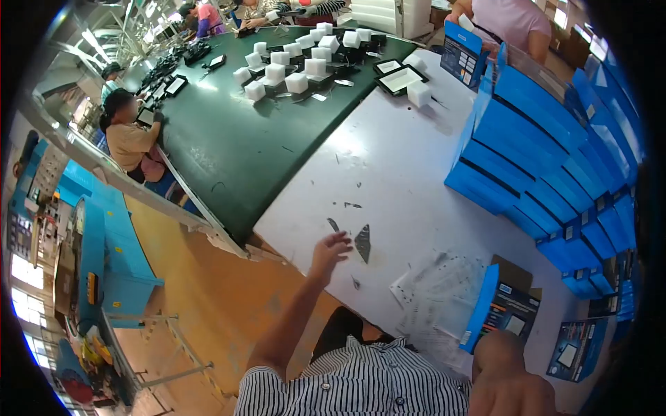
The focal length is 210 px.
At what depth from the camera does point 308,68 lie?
72.9cm

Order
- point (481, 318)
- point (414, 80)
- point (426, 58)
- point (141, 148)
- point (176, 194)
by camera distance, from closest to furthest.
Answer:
point (481, 318), point (414, 80), point (426, 58), point (141, 148), point (176, 194)

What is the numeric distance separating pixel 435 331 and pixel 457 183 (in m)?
0.388

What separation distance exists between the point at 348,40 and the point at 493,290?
1.093 m

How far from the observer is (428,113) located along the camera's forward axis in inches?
24.93

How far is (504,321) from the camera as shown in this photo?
0.332 m

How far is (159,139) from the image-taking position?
0.954 m

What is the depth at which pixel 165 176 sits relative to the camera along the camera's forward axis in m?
1.199

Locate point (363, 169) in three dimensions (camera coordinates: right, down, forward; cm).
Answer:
(10.8, -12.8, 62.1)

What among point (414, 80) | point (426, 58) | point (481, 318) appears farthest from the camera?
point (426, 58)

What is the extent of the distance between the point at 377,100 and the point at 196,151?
805mm

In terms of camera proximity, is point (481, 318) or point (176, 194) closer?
point (481, 318)

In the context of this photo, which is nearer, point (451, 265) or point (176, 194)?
point (451, 265)

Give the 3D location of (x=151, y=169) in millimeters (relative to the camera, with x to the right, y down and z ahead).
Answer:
(-1238, -301, 1107)

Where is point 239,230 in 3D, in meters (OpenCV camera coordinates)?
(-0.277, 0.058, 0.636)

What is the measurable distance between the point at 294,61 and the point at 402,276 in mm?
981

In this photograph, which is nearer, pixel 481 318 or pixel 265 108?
pixel 481 318

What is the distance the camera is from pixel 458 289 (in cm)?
43.6

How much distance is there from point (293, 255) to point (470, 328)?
0.518 meters

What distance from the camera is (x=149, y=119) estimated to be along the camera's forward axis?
100.3 cm

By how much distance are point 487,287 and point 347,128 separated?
2.105ft

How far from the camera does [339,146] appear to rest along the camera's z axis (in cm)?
65.7

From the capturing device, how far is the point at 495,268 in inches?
16.15
